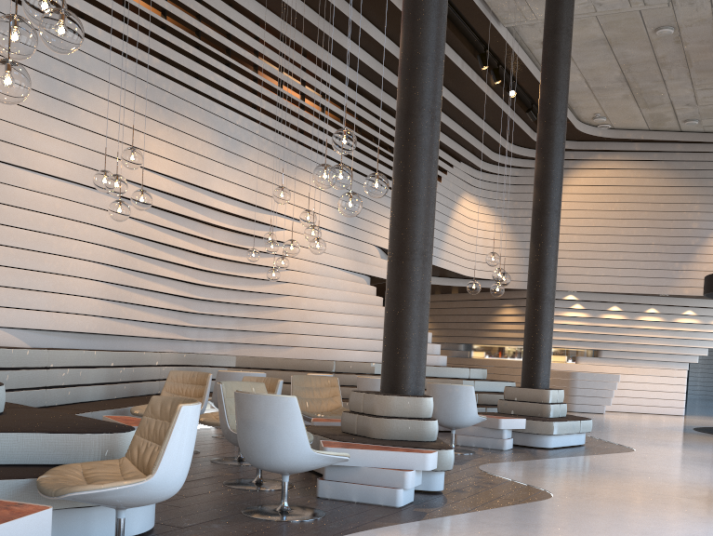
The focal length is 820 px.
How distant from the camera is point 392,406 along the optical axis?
6448 mm

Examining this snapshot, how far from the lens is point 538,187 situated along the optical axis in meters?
10.9

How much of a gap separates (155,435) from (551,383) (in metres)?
15.7

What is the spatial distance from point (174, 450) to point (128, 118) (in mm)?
5963

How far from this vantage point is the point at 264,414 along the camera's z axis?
188 inches

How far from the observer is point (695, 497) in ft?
21.4

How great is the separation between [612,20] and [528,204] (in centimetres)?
654

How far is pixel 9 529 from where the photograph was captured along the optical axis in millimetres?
2807

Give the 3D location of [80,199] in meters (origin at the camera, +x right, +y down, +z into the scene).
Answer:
(-2.70, -0.65, 8.24)

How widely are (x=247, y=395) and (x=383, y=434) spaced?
6.04 ft

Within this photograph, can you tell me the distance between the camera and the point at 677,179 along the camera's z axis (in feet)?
59.3

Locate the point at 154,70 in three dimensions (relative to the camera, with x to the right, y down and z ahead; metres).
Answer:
(-2.19, -2.11, 9.34)

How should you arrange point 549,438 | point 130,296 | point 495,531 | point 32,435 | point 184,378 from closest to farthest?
point 32,435, point 495,531, point 184,378, point 130,296, point 549,438

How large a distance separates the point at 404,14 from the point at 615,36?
7.31 metres

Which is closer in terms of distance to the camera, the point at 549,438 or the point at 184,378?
the point at 184,378

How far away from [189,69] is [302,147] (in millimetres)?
2535

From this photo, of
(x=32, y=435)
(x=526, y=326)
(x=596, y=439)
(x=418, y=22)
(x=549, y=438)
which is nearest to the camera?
(x=32, y=435)

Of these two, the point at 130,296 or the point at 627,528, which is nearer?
the point at 627,528

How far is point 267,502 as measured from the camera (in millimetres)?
5365

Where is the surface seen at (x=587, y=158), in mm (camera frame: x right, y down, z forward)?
(5094, -2370, 18461)

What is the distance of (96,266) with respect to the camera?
8.46 m

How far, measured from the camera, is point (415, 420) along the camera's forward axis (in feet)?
21.0

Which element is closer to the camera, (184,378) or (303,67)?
(184,378)
